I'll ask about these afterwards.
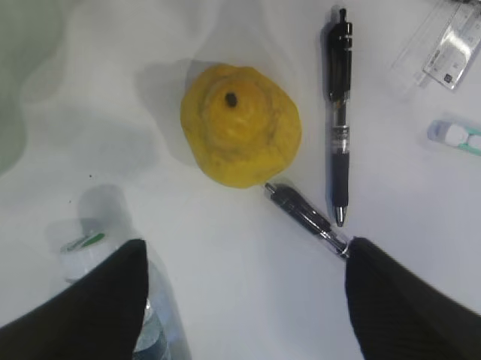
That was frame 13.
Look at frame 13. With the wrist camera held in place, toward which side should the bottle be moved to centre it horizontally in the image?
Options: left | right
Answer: right
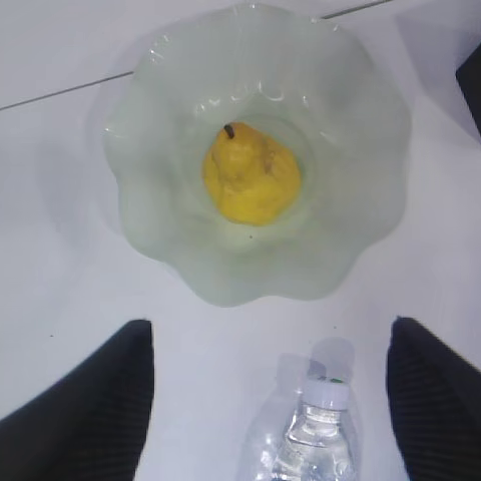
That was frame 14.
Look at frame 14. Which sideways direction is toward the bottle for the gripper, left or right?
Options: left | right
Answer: right
